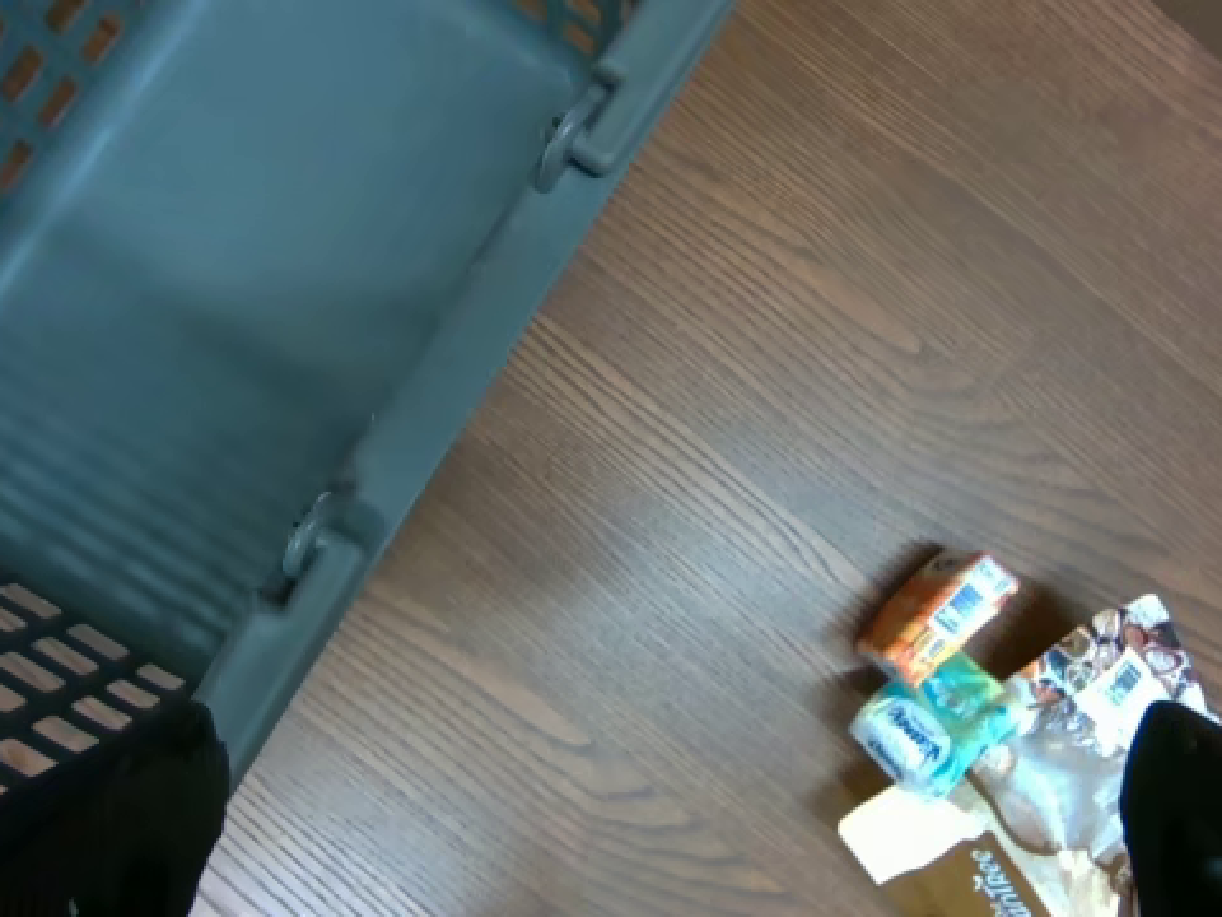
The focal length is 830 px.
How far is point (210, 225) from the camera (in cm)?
41.0
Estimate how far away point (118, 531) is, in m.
0.40
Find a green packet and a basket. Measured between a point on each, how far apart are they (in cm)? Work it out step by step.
Green packet: at (925, 727), depth ≈ 41.9 cm
Basket: at (202, 220), depth ≈ 40.9 cm
Difference across the image ≈ 44.4 cm
Depth difference = 41.9 − 40.9 = 1.0 cm
Straight-line distance = √(difference across the image² + depth difference²) = √(44.4² + 1.0²) = 44.4 cm
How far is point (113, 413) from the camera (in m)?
0.40
